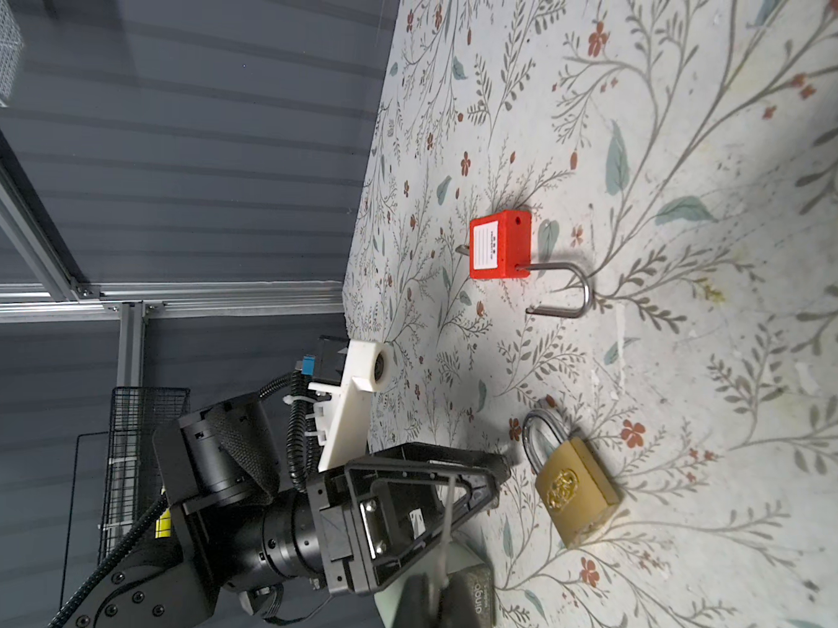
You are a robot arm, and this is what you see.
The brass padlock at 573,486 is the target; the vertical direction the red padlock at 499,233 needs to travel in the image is down.
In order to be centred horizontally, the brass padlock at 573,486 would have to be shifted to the left.
